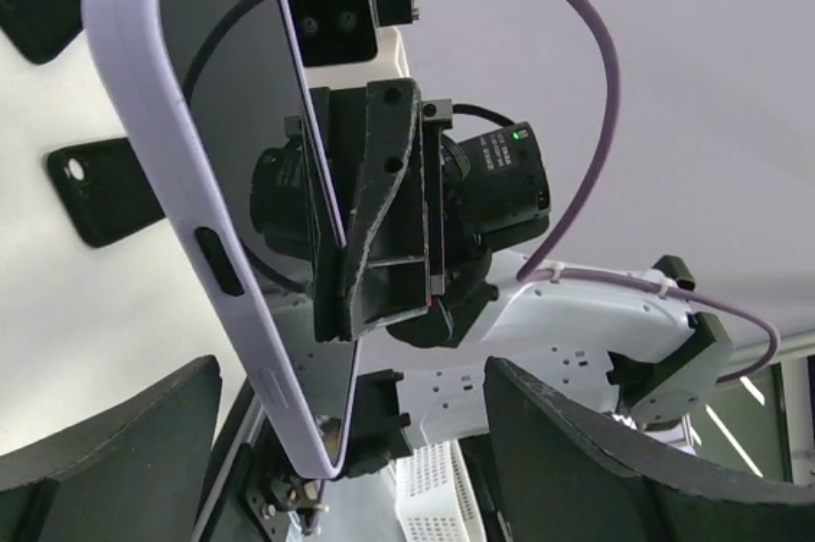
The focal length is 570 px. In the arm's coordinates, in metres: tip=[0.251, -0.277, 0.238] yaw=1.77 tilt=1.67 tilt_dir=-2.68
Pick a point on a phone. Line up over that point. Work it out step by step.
Phone: at (156, 2)
Spot straight below the gripper: (301, 383)
Gap right in the image ≈ -0.093 m
Gap up in the image ≈ -0.022 m (as if seen from straight overhead; perspective puts the point's pixel above the landing spot)
Image right, in the arm's axes = (cos(yaw), sin(yaw)) = (cos(1.77), sin(1.77)) = (-0.198, 0.980)
Image up, in the arm's axes = (-sin(yaw), cos(yaw)) = (-0.980, -0.198)
Move = gap right × image right + gap up × image up = -0.093 × (-0.198, 0.980) + (-0.022) × (-0.980, -0.198) = (0.040, -0.087) m
Target = tip + move = (0.251, -0.277) + (0.040, -0.087) = (0.291, -0.364) m
Distance to move = √(0.040² + (-0.087)²) = 0.096 m
Lined up already (within 0.02 m)? 0.096 ≥ 0.02, so no
